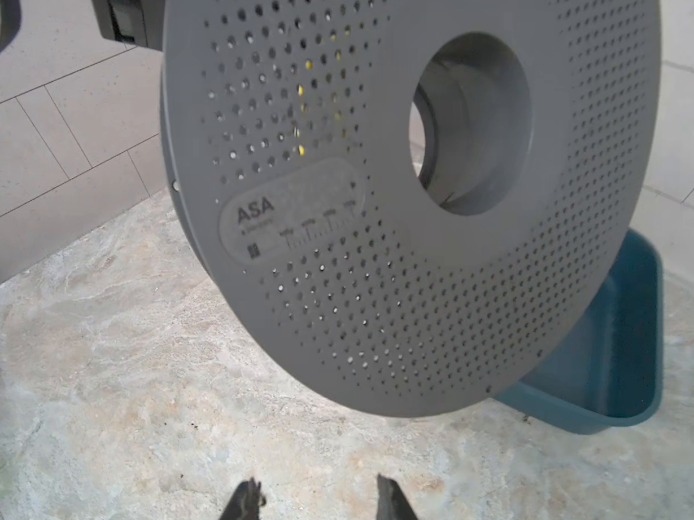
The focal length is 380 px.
Q: What is the up/down distance the TCP must travel in the tool frame to align with the dark grey perforated spool near (406, 291)?
A: up 28mm
Q: The dark grey perforated spool near (406, 291) sideways from the fingers: how far?
A: right 32mm
Q: How much does the wrist need to advance for the fingertips to be even with the dark grey perforated spool near (406, 291)?
A: about 51mm
Q: Compute the lateral displacement of the blue tub near (590, 390) from the center of the fingertips.
A: right 289mm
Q: Quick check: fingertips to the blue tub near (590, 390), along the approach axis, how far?
A: about 243mm
